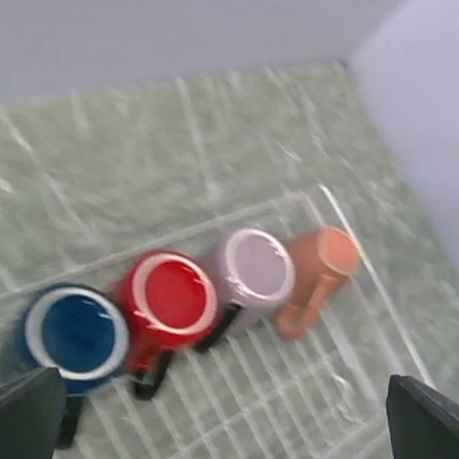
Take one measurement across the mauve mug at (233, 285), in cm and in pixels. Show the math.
Real size ≈ 8.0 cm
Endpoints: (213, 248), (253, 322)
Size in pixels = √((253 − 213)² + (322 − 248)²) = 84 px
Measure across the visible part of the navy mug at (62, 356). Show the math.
Real size ≈ 7.4 cm
Endpoints: (15, 324), (102, 383)
Size in pixels = √((102 − 15)² + (383 − 324)²) = 105 px
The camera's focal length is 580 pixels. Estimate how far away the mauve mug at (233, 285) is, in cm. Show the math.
Depth = focal length × real size / size in pixels = 580 × 8.0 / 84 = 55.2 cm
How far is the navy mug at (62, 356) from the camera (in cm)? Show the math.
Depth = focal length × real size / size in pixels = 580 × 7.4 / 105 = 40.9 cm
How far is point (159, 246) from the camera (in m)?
0.640
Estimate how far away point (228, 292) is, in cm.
51.5
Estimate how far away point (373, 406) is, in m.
0.731
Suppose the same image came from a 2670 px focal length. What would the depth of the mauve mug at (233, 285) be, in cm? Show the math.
Depth = focal length × real size / size in pixels = 2670 × 8.0 / 84 = 254.3 cm
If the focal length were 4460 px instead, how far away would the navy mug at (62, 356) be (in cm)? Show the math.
Depth = focal length × real size / size in pixels = 4460 × 7.4 / 105 = 314.3 cm
